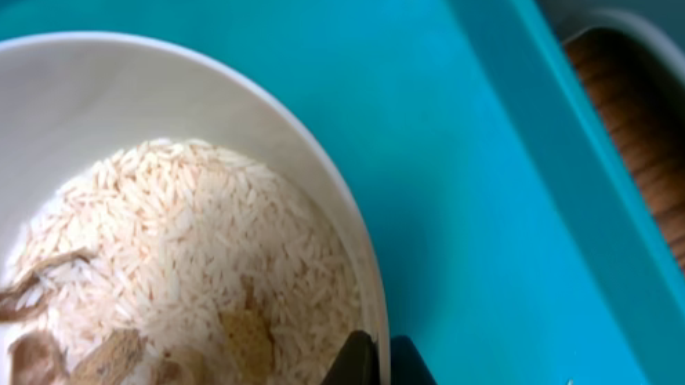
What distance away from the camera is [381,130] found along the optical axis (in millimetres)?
128

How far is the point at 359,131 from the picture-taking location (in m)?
0.13

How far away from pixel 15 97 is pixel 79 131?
1.6 cm

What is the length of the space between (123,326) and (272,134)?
0.07 meters

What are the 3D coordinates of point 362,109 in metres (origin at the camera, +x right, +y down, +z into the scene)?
(0.006, -0.024, 0.129)

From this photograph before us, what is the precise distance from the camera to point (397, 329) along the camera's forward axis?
0.12 meters

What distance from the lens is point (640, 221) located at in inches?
4.36

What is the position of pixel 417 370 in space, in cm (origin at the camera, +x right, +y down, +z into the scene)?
(1.3, 3.0, 7.3)

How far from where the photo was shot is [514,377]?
0.12 meters

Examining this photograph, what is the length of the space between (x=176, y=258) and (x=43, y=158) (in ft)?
0.14

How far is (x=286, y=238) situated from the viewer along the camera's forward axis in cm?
12.8

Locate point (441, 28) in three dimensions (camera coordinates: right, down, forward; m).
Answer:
(0.029, -0.048, 0.129)

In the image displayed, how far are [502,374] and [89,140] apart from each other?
0.13m

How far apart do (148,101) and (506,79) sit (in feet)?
0.32

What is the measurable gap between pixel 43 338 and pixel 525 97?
15.0 centimetres

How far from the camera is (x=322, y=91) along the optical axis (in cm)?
12.9

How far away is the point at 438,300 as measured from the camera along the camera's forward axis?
125mm

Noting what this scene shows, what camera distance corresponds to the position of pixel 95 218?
0.432 ft
